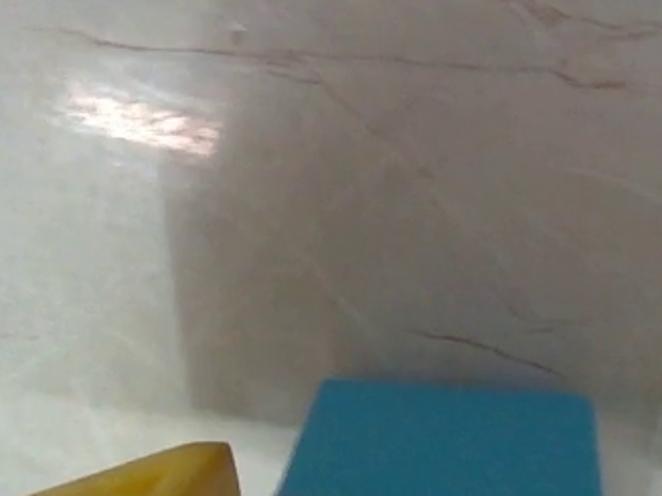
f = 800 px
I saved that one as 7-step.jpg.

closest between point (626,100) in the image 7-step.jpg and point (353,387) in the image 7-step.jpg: point (626,100) in the image 7-step.jpg
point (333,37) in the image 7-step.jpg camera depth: 0.081m
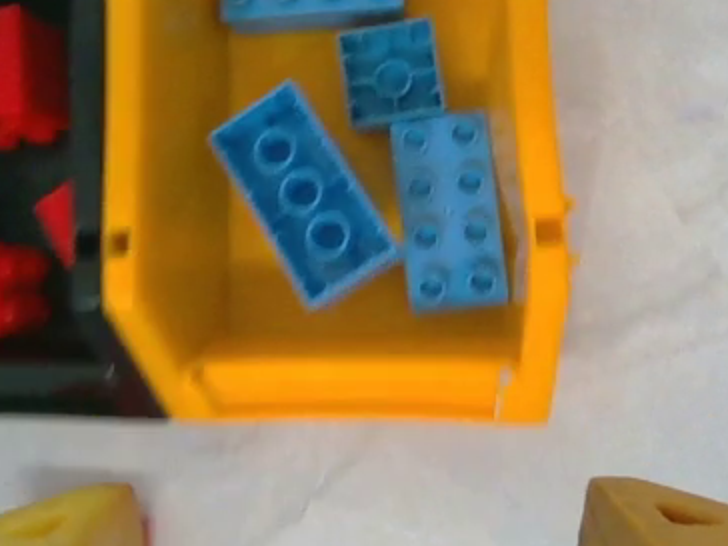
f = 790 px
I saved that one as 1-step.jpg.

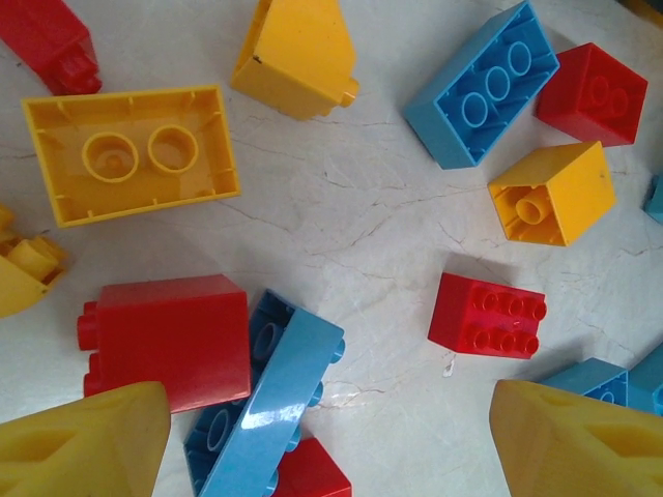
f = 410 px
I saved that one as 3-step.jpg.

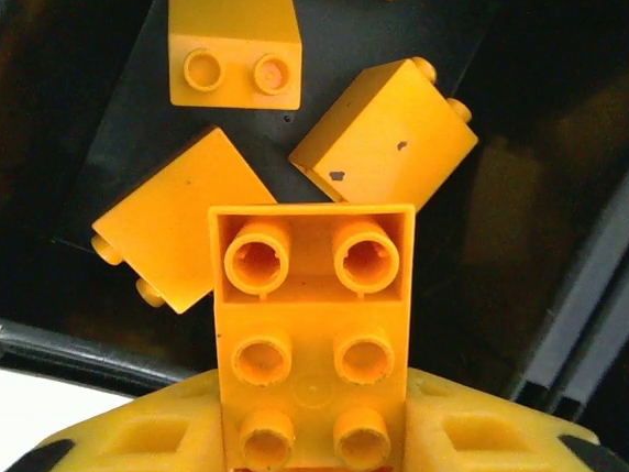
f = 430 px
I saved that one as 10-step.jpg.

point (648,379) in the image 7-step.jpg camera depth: 0.092m
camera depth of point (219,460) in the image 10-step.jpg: 0.071m
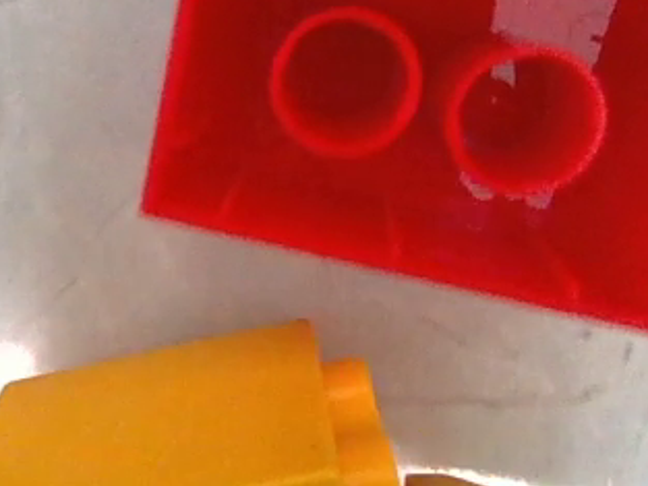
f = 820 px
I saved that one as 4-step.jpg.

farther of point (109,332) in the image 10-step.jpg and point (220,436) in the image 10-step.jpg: point (109,332) in the image 10-step.jpg
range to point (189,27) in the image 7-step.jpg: 0.084m
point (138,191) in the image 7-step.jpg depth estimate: 0.095m
